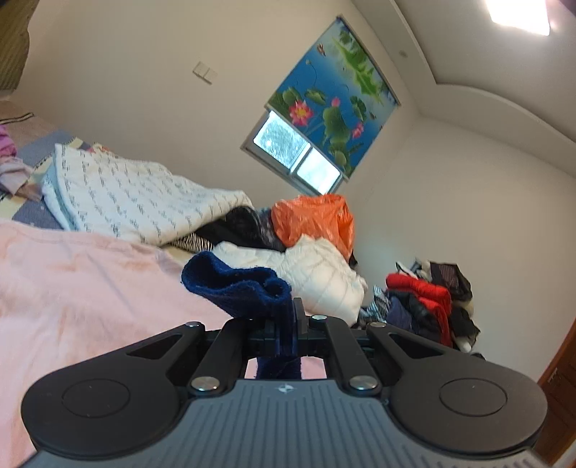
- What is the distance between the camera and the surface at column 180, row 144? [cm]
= 173.4
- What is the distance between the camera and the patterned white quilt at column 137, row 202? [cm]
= 66.2
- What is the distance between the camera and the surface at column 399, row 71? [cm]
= 239.0
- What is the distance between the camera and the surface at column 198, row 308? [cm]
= 44.9
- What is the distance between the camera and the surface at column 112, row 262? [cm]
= 39.7
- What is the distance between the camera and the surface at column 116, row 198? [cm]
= 59.5
